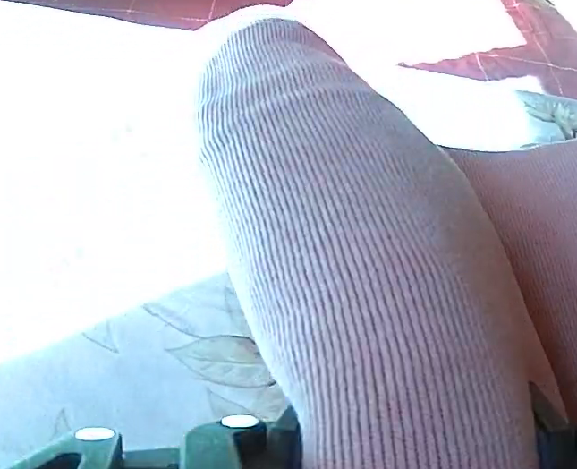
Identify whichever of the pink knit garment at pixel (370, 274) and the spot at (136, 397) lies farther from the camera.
The spot at (136, 397).
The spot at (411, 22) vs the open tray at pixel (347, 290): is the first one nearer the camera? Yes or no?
Not in the image.
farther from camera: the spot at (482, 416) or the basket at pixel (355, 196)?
Not found.
